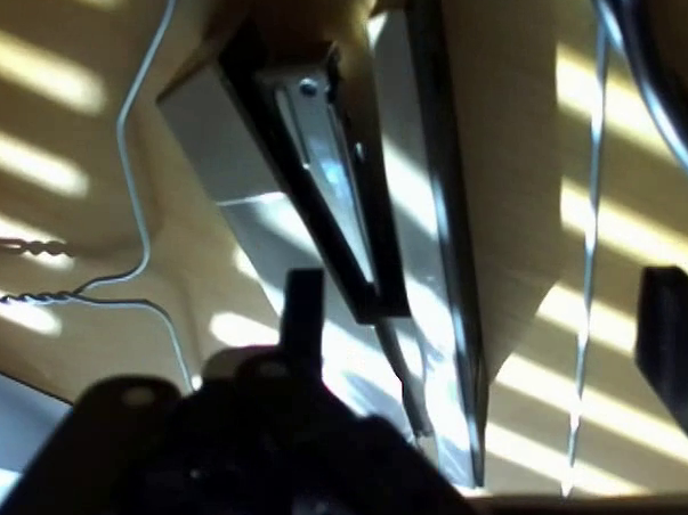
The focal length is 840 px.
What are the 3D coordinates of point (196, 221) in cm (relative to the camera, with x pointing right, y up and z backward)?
(-4.2, 1.0, -23.9)

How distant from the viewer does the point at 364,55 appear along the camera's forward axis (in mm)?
200

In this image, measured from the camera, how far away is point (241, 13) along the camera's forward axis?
197 mm

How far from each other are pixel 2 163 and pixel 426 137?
0.126 meters

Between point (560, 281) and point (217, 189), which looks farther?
point (560, 281)

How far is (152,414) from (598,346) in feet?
0.550

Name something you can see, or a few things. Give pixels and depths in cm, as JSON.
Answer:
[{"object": "grey-and-black metal stapler", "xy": [333, 169], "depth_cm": 19.5}]

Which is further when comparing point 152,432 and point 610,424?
point 610,424

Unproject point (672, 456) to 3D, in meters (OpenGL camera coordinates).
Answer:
(0.103, -0.062, -0.269)

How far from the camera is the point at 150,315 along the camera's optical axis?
0.265 m

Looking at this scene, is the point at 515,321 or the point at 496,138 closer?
the point at 496,138

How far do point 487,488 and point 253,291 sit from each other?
110mm

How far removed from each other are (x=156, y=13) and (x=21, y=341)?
0.438 feet

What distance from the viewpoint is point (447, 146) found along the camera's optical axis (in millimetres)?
199

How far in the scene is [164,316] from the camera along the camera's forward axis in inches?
10.35

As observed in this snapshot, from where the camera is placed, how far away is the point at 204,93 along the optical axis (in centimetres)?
18.4

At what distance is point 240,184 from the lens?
19.6cm

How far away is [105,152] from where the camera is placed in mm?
228
